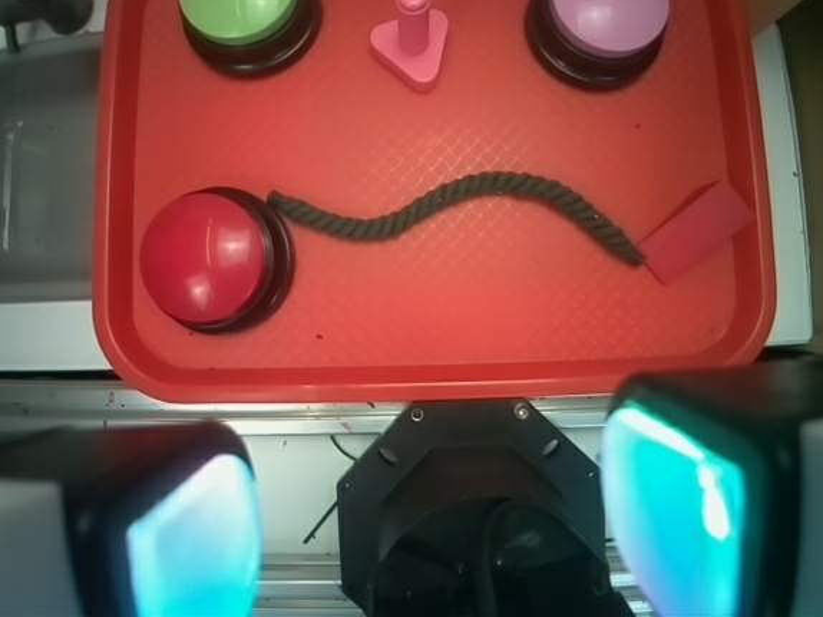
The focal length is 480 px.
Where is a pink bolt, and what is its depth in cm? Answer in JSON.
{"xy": [413, 40], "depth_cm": 26.9}
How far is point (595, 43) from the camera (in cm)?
26.9
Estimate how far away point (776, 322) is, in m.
0.304
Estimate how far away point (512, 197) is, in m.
0.295
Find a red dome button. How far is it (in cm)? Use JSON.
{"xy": [208, 256], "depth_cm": 25.3}
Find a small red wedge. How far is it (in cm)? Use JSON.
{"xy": [698, 231], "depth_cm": 28.2}
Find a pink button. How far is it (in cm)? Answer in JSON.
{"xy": [608, 0], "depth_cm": 26.6}
